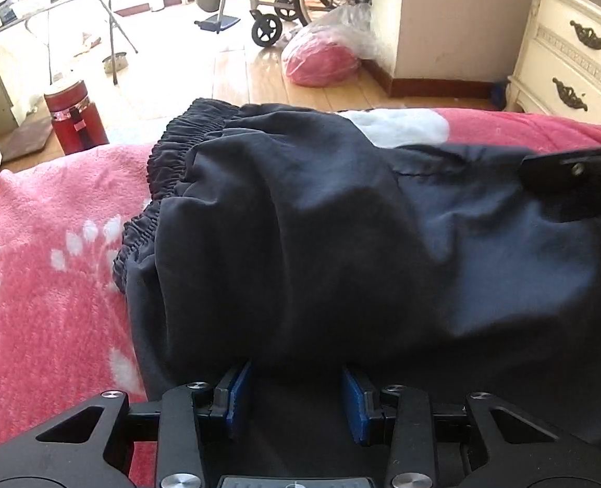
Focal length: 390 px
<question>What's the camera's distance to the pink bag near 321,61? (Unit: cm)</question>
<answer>About 120.9 cm.</answer>
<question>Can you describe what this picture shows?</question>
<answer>A robot gripper is over a dark garment with a gathered elastic edge, lying on a pink blanket with white patterns, with a room with a wooden floor behind it.</answer>
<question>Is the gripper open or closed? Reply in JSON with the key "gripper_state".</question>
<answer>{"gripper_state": "open"}</answer>
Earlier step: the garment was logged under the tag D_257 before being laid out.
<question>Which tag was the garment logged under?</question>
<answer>The garment was logged under the tag D_257.</answer>
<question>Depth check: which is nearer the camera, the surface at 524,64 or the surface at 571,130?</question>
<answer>The surface at 571,130.</answer>
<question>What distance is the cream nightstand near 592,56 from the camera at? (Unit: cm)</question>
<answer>About 65.1 cm.</answer>
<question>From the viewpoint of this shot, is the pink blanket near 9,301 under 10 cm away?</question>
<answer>No.</answer>
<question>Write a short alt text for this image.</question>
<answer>A gripper with its jaws apart above a dark garment spread on a pink blanket.</answer>
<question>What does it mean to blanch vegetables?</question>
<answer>Boil them briefly, then cool them in ice water.</answer>
